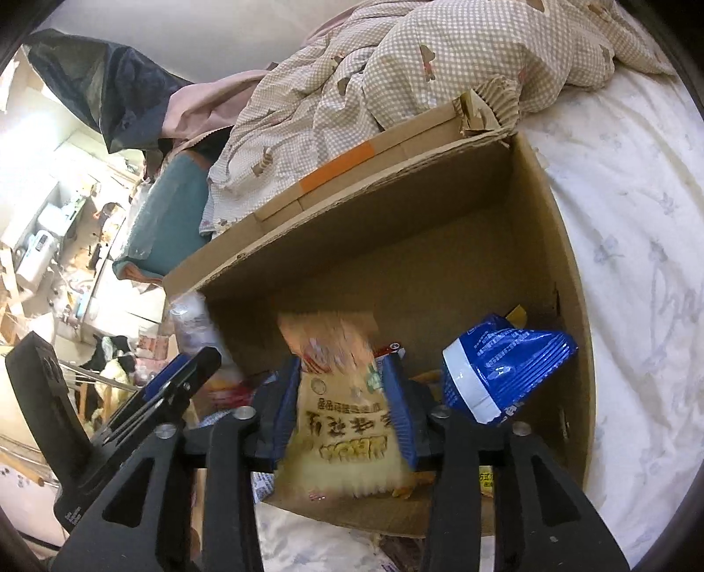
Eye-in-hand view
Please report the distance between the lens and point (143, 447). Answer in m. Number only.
0.055
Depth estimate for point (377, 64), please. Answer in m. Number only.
0.249
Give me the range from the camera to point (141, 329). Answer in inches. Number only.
78.4
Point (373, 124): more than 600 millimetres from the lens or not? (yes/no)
No.
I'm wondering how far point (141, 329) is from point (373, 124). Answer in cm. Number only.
258.6
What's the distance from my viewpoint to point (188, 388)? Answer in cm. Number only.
15.0
